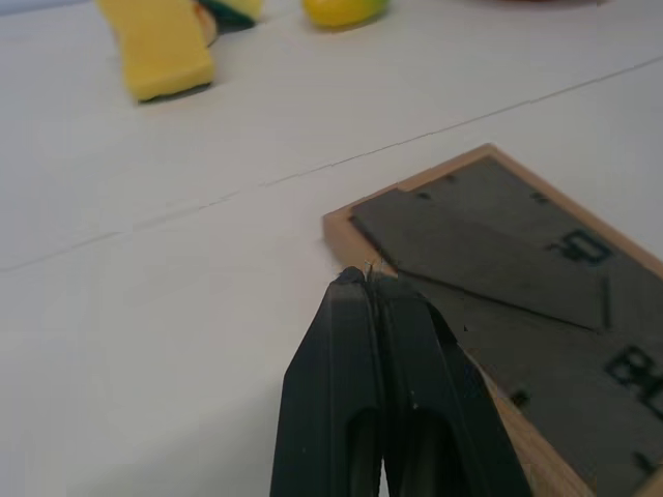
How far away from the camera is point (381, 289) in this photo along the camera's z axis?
3.17 inches

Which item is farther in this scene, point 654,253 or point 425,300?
point 654,253

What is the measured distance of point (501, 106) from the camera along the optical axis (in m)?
0.28

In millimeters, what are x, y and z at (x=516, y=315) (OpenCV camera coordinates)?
(63, 22, 138)

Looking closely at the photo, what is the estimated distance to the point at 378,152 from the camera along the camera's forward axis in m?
0.24

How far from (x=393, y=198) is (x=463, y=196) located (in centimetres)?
3.3

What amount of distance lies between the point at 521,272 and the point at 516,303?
0.62 inches

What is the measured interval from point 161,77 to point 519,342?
0.28 meters

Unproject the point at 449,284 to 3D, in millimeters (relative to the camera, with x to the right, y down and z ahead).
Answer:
(42, 12, 143)

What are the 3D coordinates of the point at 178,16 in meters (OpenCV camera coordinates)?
(-0.116, -0.179, 0.306)

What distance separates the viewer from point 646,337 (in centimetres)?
13.4

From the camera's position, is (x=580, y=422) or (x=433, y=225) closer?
(x=580, y=422)

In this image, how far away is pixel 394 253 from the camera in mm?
152

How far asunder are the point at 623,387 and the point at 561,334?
0.86 inches

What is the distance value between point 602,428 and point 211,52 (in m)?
0.35

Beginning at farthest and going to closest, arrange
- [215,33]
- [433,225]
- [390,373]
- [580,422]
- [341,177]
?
[215,33], [341,177], [433,225], [580,422], [390,373]

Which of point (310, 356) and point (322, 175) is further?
point (322, 175)

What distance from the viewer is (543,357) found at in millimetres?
128

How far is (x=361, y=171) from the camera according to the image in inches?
9.18

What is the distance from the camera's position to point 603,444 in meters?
0.11

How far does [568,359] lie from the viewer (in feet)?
0.42

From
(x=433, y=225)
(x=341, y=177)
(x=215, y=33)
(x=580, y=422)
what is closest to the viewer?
(x=580, y=422)

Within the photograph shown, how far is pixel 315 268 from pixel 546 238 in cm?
9.8
